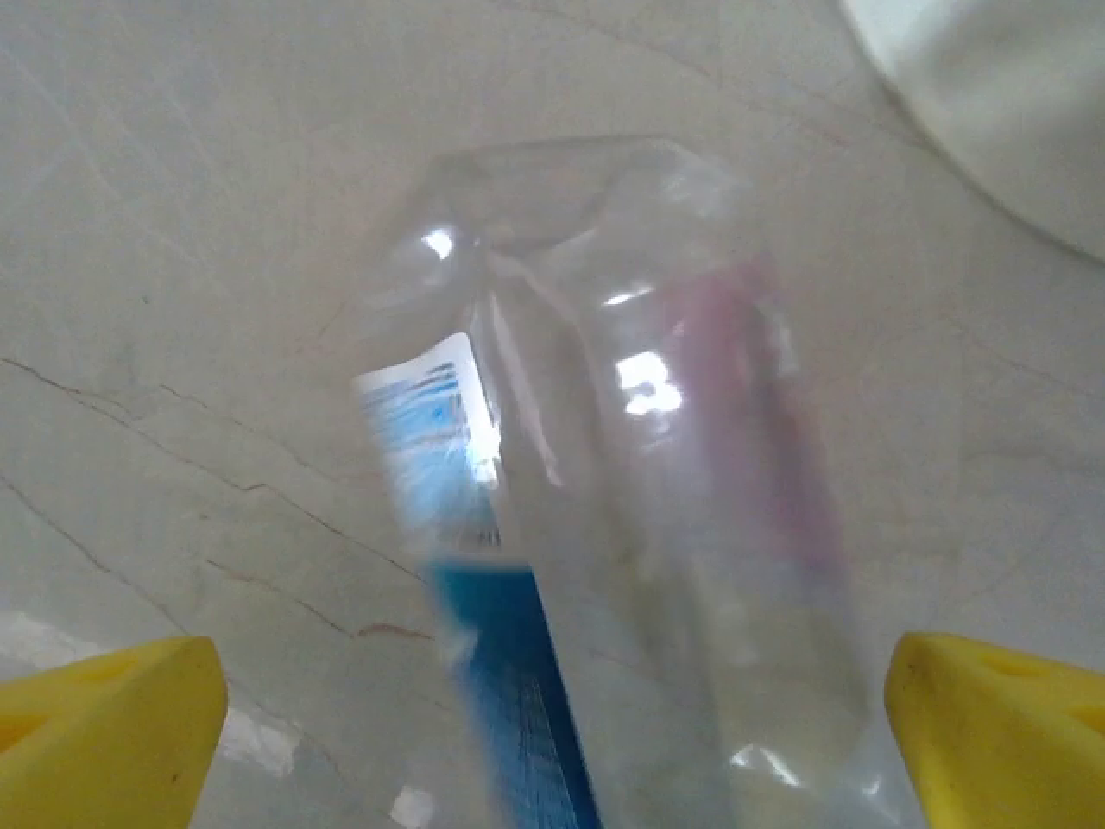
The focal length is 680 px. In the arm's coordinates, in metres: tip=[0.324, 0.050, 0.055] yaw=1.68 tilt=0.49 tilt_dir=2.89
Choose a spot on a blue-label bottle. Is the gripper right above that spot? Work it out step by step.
Blue-label bottle: pixel (606, 518)
Spot straight below the gripper: (555, 672)
Gap right in the picture ≈ 0.019 m
Gap up in the picture ≈ 0.014 m
Picture right, in the arm's axes = (cos(yaw), sin(yaw)) = (cos(1.68), sin(1.68)) = (-0.109, 0.994)
Picture up, in the arm's axes = (-sin(yaw), cos(yaw)) = (-0.994, -0.109)
Move = gap right × picture right + gap up × picture up = 0.019 × (-0.109, 0.994) + 0.014 × (-0.994, -0.109) = (-0.016, 0.017) m
Goal = tip + move = (0.324, 0.050) + (-0.016, 0.017) = (0.308, 0.067) m
Length of the move = √((-0.016)² + 0.017²) = 0.023 m
Lined up (within 0.02 m)? 0.023 ≥ 0.02, so no
